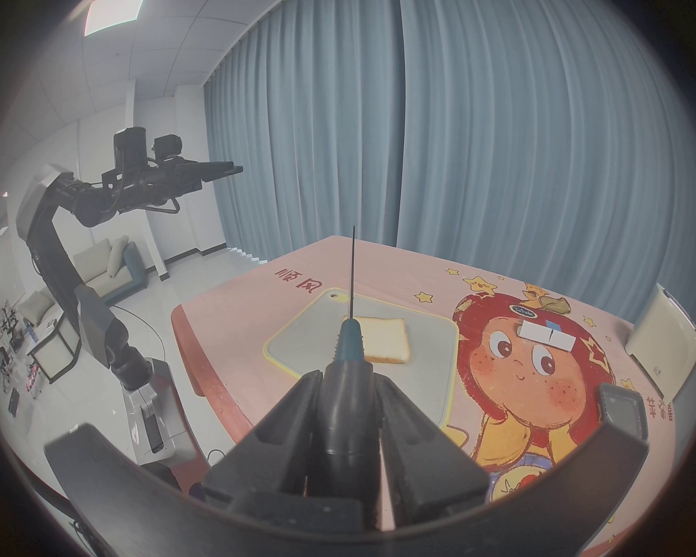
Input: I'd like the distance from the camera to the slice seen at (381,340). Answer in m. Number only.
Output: 0.25
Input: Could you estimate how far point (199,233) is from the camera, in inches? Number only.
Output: 102
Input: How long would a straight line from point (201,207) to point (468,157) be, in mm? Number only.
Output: 3437
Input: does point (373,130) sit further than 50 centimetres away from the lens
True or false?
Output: True.
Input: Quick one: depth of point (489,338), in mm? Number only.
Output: 253
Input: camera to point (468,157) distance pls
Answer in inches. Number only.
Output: 28
